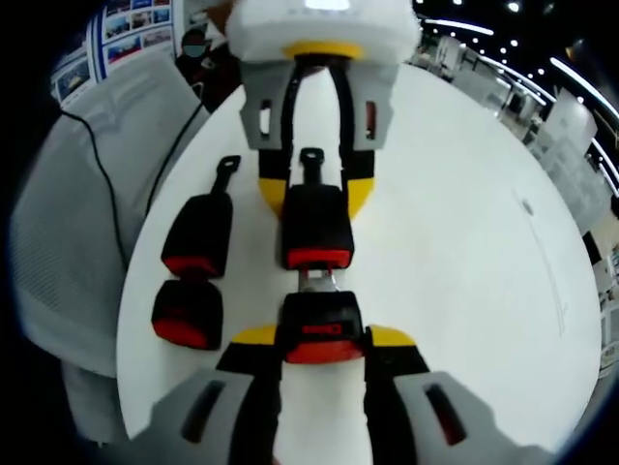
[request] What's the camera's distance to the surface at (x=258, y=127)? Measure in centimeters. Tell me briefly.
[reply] The estimated depth of the surface at (x=258, y=127) from the camera is 11.4 centimeters.
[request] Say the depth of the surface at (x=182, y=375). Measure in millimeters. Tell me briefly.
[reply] Relative to the camera, the surface at (x=182, y=375) sits at a depth of 105 millimeters.
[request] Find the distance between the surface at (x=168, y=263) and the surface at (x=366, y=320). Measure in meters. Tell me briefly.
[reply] The estimated distance from the surface at (x=366, y=320) to the surface at (x=168, y=263) is 0.157 meters.
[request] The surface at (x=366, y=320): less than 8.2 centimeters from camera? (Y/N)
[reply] N
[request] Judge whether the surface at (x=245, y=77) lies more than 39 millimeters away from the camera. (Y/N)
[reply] Y
